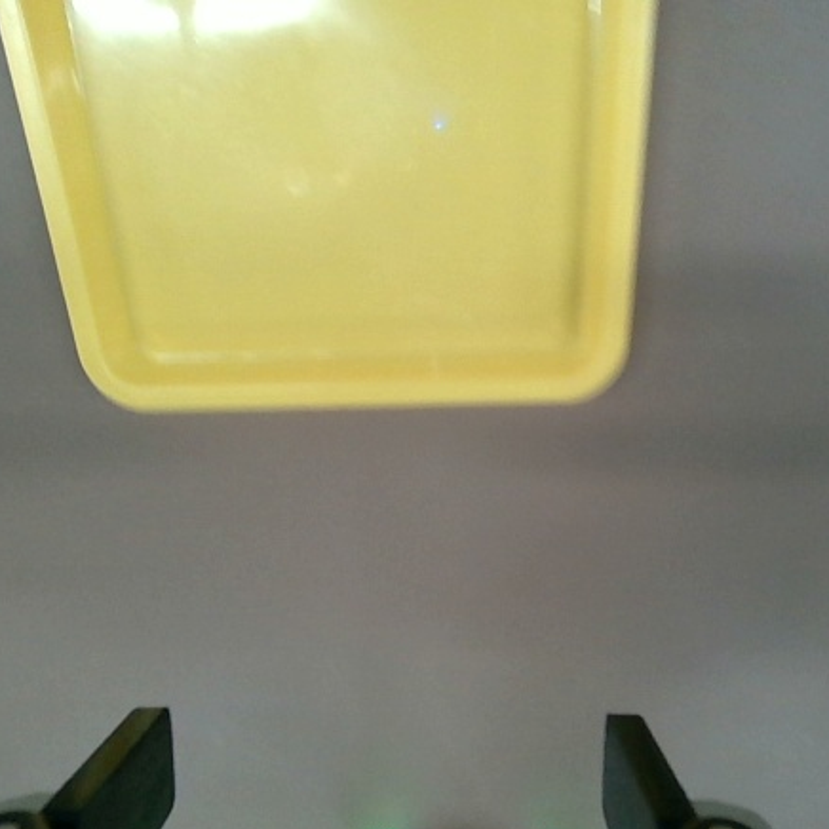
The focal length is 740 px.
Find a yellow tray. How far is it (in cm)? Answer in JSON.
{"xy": [314, 200], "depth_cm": 44.0}
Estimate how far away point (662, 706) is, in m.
0.598
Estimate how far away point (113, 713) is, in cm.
60.5
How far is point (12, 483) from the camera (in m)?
0.518
